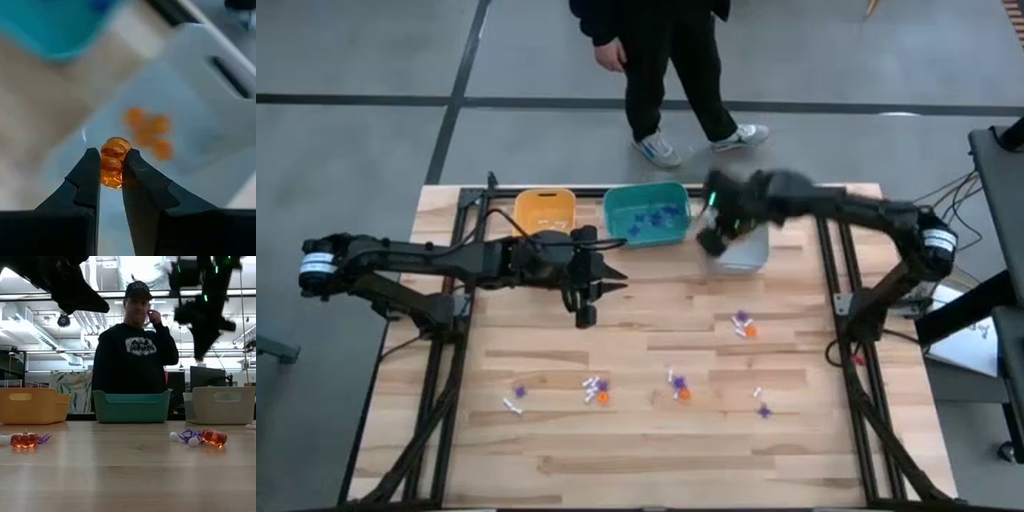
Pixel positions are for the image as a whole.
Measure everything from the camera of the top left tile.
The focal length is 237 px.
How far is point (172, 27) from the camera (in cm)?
28.7
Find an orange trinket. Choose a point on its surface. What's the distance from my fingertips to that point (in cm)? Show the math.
Where the fingertips would meet: at (116, 163), depth ≈ 10.9 cm
Orange trinket: at (114, 161), depth ≈ 10.0 cm
Ahead = object depth − fingertip depth = 10.0 − 10.9 = -0.9 cm
Right of the fingertips ≈ -0.2 cm
Down from the fingertips ≈ -0.3 cm
Straight-line distance = √(ahead² + right² + down²) = √((-0.9)² + (-0.2)² + (-0.3)²) = 1.0 cm
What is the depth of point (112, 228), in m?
0.266
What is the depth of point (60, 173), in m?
0.260
